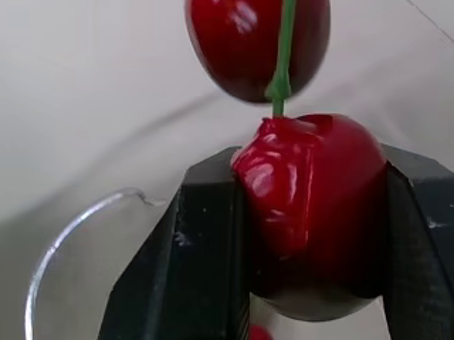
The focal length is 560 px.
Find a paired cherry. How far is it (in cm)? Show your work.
Location: (311, 172)
Opposite edges: (309, 115), (309, 320)
Apparent size = 320 - 115 = 205 px
Physical size ≈ 3.1 cm
Depth = focal length · physical size / apparent size = 560 · 3.1 / 205 = 8.5 cm
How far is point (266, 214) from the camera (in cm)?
7.8
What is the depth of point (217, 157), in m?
0.090
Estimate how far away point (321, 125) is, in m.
0.085
